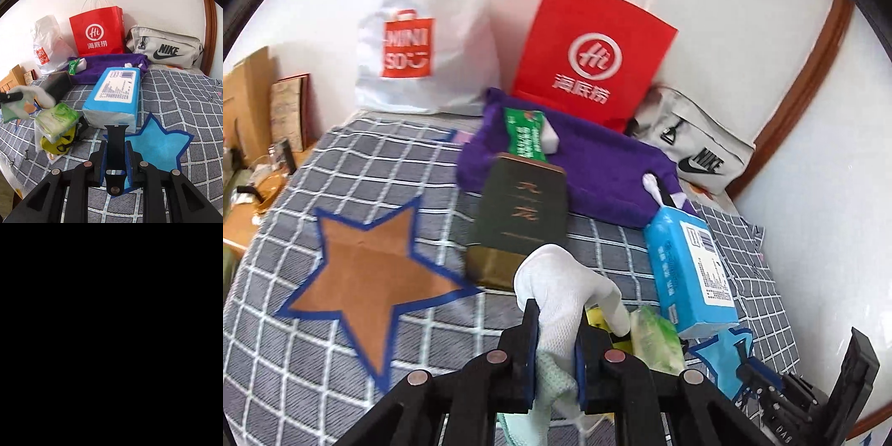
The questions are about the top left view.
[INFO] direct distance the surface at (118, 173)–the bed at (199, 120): 8.4in.
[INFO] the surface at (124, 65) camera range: 15.6in.
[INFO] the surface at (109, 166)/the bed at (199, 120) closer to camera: The surface at (109, 166).
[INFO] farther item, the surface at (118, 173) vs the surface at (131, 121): The surface at (131, 121).
